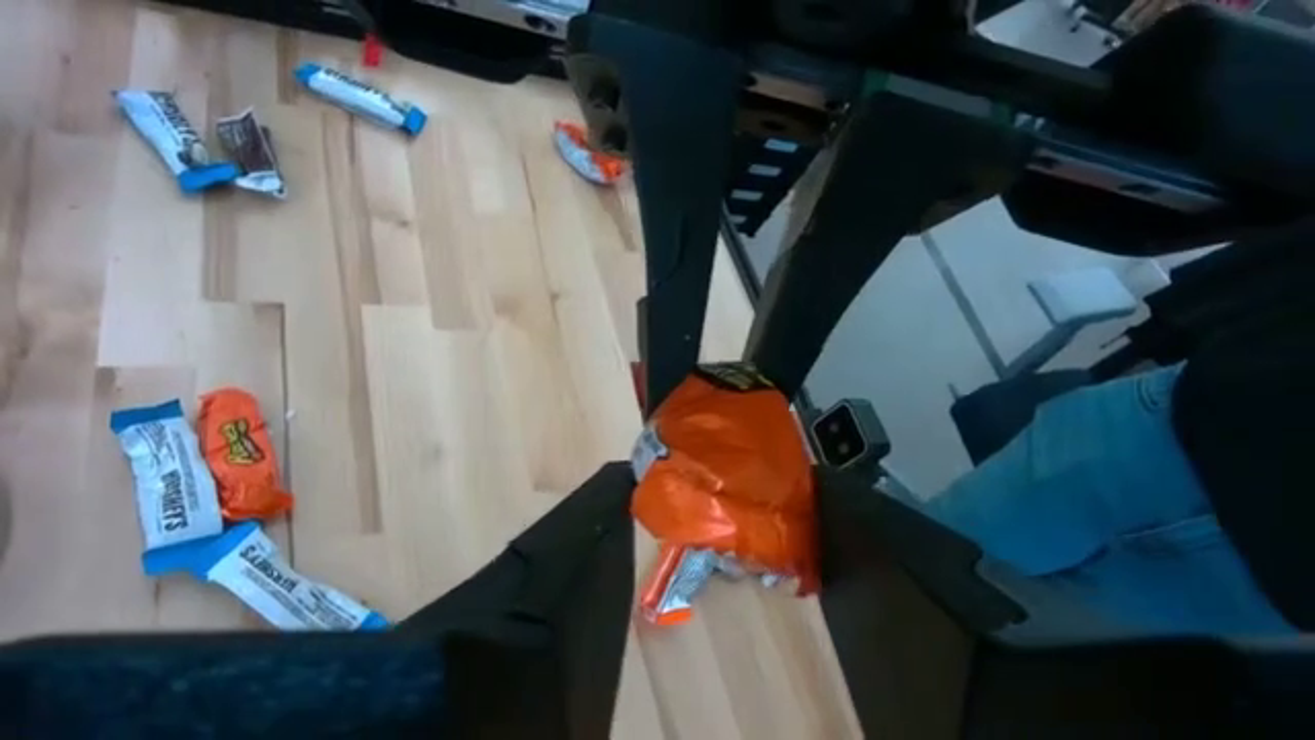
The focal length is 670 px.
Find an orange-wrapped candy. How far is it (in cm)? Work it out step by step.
Position in the image: (724, 471)
Edges: (637, 478), (810, 478)
Apparent span = 810 - 637 = 173 px
Real span: about 2.7 cm
Distance = focal length * real span / apparent span = 670 * 2.7 / 173 = 10.5 cm
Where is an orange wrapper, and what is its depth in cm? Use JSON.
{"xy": [231, 422], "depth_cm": 34.5}
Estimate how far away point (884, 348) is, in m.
2.027
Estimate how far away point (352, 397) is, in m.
0.394
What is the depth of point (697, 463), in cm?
10.3
